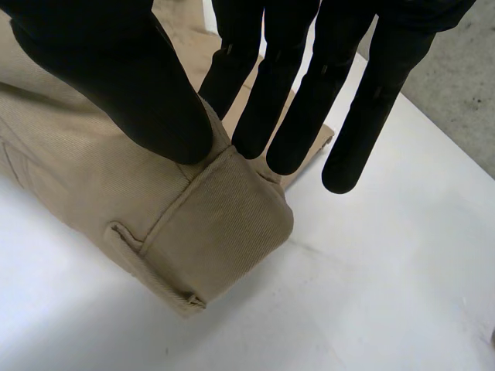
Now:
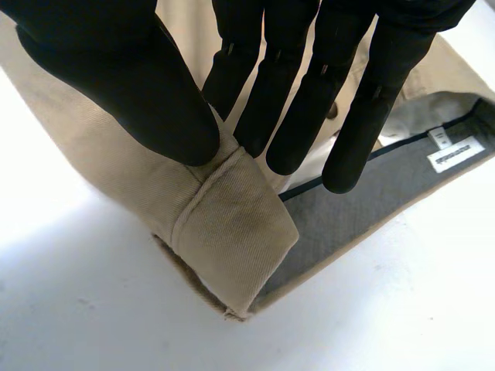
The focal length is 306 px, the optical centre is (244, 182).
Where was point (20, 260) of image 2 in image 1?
out of view
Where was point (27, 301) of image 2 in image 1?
out of view
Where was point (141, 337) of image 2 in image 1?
out of view
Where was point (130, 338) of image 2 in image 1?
out of view
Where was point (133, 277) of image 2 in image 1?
out of view
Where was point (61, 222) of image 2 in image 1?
out of view
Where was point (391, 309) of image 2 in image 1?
out of view
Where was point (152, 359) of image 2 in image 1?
out of view
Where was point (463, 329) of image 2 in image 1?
out of view
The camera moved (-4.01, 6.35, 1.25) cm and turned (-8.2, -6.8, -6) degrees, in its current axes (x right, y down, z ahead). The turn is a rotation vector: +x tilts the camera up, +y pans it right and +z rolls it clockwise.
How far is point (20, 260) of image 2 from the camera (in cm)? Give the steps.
Match in image 1: out of view, so can't triangulate
Depth ≈ 12.9 cm
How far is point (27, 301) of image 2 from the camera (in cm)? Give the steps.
Match in image 1: out of view, so can't triangulate
Depth ≈ 12.5 cm
